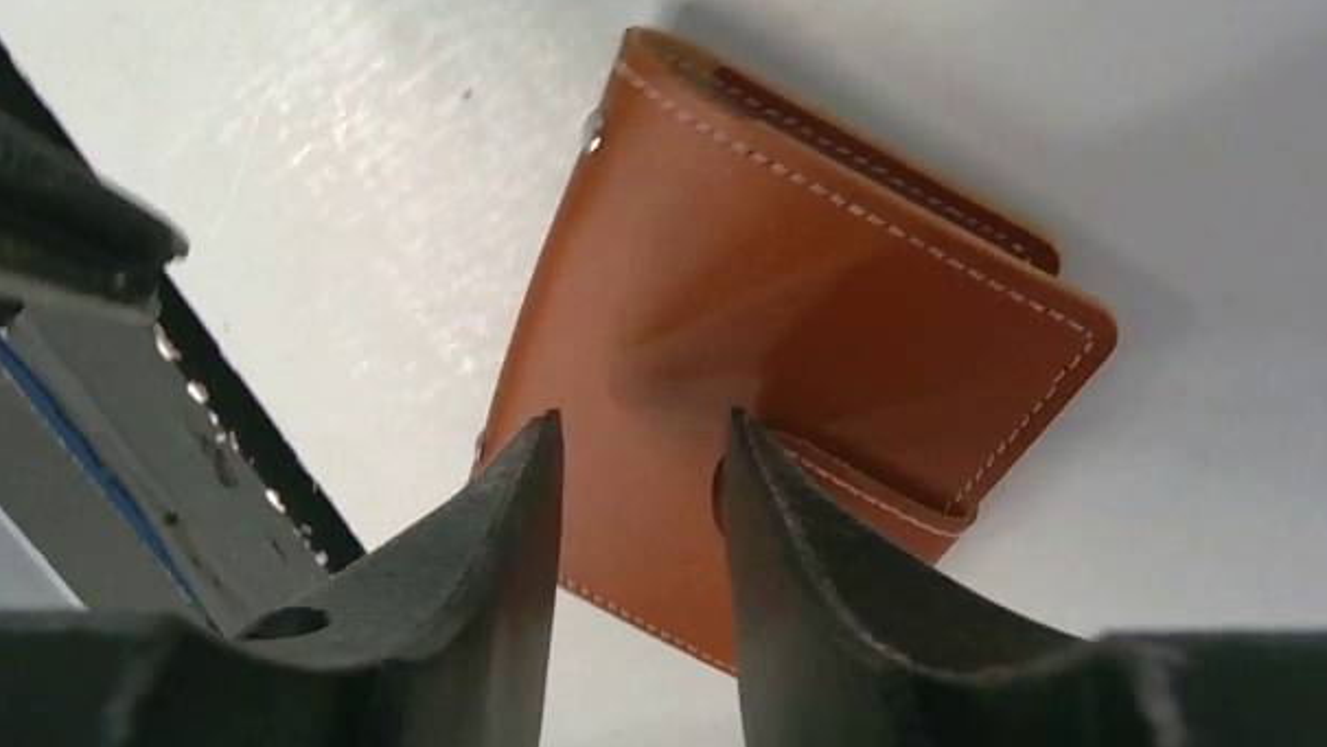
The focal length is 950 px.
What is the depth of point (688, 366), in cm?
15.2
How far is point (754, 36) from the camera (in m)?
0.139
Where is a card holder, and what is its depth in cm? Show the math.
Pixel: (776, 277)
Edges: (538, 266), (977, 503)
Size in the image = sqrt((977 - 538)^2 + (503 - 266)^2) = 499 px
Real size: about 7.9 cm
Distance from the camera = focal length * real size / size in the image = 950 * 7.9 / 499 = 15.0 cm
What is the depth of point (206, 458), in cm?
24.3
